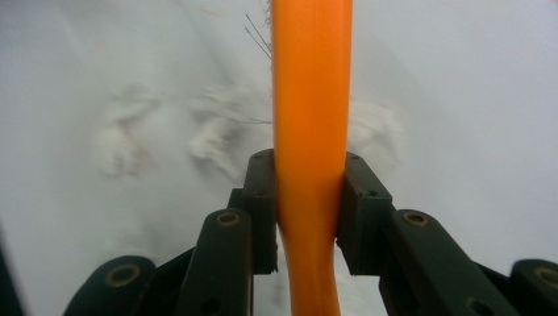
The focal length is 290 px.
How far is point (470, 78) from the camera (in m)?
0.241
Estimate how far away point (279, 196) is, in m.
0.092
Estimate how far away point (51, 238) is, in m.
0.202
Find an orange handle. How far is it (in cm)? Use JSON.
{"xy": [311, 23], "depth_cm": 7.6}
